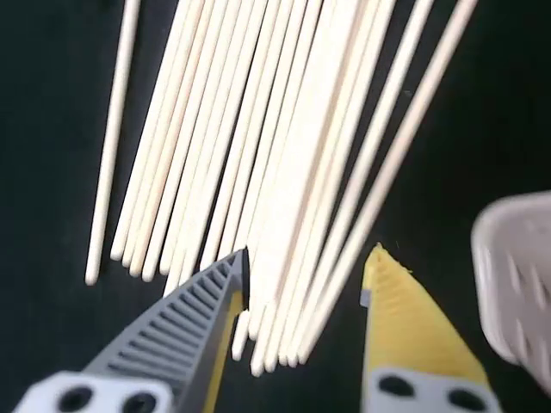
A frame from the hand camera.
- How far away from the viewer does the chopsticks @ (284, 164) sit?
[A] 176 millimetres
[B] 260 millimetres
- [A]
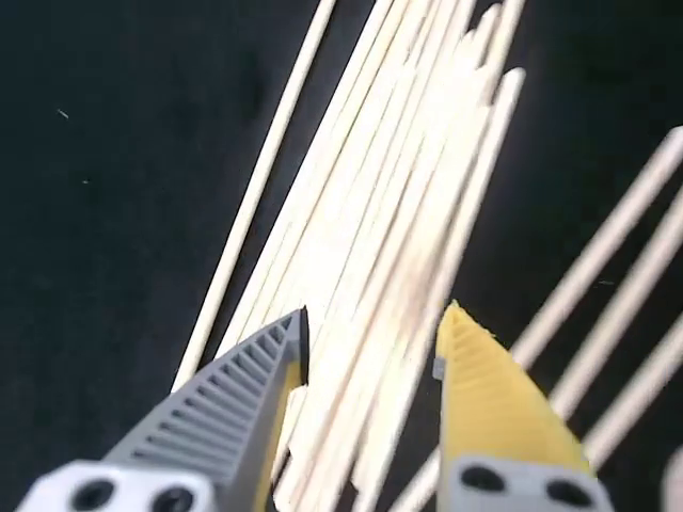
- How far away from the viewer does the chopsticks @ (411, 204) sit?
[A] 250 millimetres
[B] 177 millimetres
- [B]
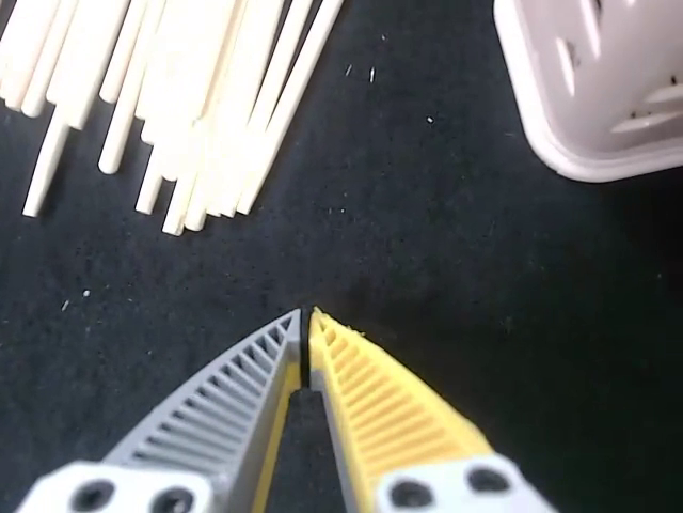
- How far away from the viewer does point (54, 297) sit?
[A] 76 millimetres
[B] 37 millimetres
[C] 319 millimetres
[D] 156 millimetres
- [D]
